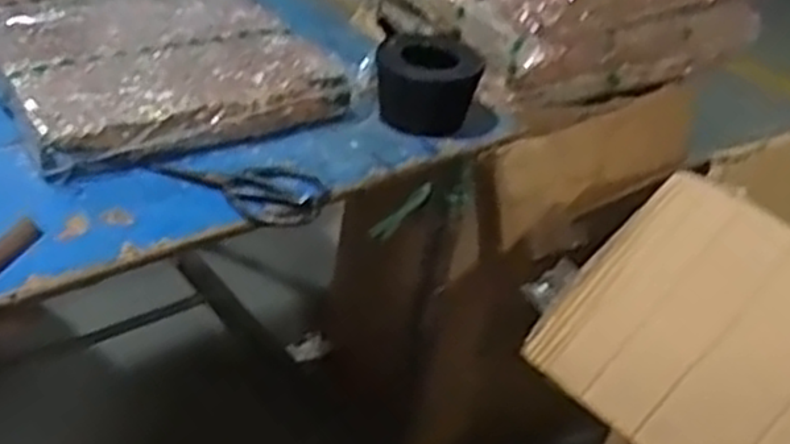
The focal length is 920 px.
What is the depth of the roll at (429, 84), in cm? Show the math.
Edge pixels: (375, 71), (485, 71)
Actual size ~ 12.4 cm
Size in the image = 485 - 375 = 110 px
Depth = focal length * actual size / size in the image = 920 * 12.4 / 110 = 103.7 cm
